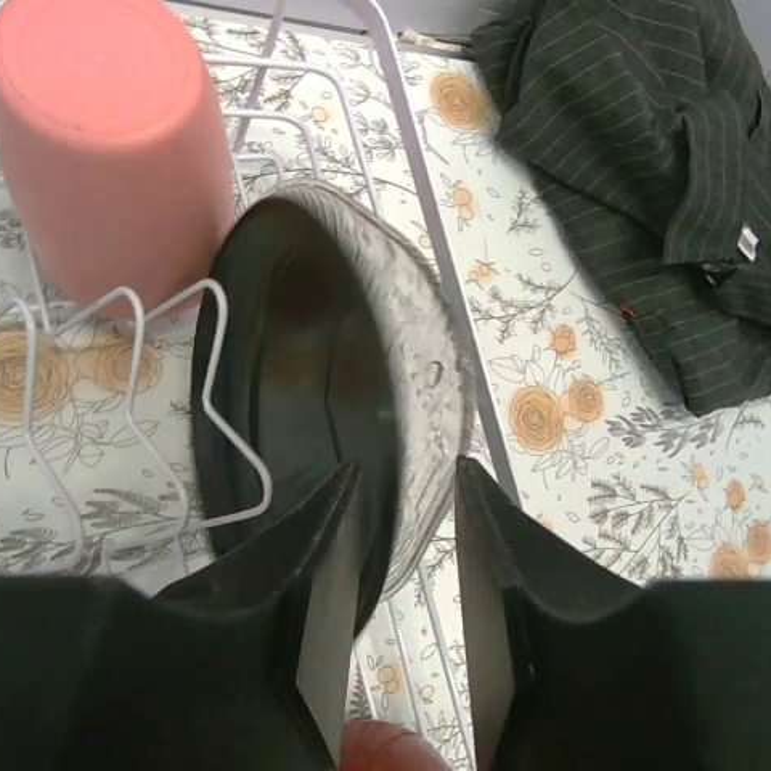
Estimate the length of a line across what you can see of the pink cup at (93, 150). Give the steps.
True size ≈ 6.3 cm
Edges: (3, 170), (223, 123)
Size in the image = √((223 − 3)² + (170 − 123)²) = 225 px
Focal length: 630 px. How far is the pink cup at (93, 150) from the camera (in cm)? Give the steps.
Distance from the camera = focal length × true size ÷ size in the image = 630 × 6.3 ÷ 225 = 17.6 cm
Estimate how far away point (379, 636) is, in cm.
30.3
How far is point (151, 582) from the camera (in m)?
0.263
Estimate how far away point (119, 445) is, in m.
0.267
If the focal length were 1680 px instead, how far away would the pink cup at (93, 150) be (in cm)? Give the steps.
Distance from the camera = focal length × true size ÷ size in the image = 1680 × 6.3 ÷ 225 = 47.0 cm
